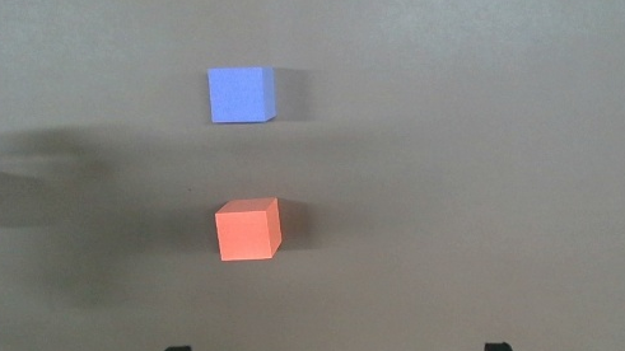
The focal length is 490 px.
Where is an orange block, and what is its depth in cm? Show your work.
Location: (248, 229)
Endpoints: (217, 232), (280, 227)
Apparent size = √((280 - 217)² + (232 - 227)²) = 63 px
Actual size ≈ 7.6 cm
Distance from the camera = focal length · actual size / apparent size = 490 · 7.6 / 63 = 59.1 cm
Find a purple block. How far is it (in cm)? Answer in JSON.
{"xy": [239, 94], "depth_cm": 54.4}
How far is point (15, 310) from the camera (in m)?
0.684
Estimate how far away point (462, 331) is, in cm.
67.3
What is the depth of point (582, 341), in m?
0.671
